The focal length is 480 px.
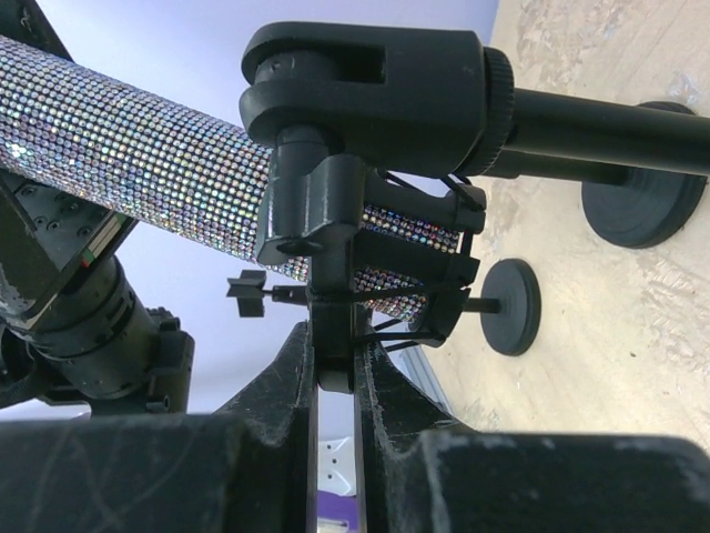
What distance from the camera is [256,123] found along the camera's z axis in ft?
0.348

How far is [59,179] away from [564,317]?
0.435 metres

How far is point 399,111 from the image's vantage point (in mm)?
105

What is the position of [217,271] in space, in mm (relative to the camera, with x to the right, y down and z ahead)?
(-227, 8, 791)

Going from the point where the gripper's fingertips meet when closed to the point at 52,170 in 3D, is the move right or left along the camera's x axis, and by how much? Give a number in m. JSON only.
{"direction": "left", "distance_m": 0.085}

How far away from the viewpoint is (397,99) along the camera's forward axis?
4.17 inches

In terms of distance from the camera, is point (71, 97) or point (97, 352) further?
point (97, 352)

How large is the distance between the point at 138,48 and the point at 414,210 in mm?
641

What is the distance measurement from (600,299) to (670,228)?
0.303 ft

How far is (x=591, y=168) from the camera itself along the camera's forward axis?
0.363 meters

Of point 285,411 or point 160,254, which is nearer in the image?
point 285,411

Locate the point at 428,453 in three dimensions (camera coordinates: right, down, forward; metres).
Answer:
(0.005, 0.013, 0.033)

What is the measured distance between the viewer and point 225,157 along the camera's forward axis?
0.137 metres

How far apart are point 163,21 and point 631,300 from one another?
640 mm

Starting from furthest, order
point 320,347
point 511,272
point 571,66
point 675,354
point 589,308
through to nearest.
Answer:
1. point 511,272
2. point 571,66
3. point 589,308
4. point 675,354
5. point 320,347

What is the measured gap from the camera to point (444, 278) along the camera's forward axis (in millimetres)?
155

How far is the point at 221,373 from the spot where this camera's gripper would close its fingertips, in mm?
773

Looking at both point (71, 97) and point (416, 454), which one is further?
point (71, 97)

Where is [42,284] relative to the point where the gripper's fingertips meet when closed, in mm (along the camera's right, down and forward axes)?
(-105, -22, 19)

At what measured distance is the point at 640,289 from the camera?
0.372 metres

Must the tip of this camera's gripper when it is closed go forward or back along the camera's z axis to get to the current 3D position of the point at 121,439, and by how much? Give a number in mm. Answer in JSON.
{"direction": "back", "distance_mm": 115}

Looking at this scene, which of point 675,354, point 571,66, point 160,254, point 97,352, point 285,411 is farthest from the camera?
point 160,254

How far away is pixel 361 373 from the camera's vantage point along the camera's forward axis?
0.102 metres

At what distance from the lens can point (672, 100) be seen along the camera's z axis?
13.97 inches

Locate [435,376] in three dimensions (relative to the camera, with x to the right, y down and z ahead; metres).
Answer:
(0.127, 0.175, 0.765)

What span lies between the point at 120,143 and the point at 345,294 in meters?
0.079
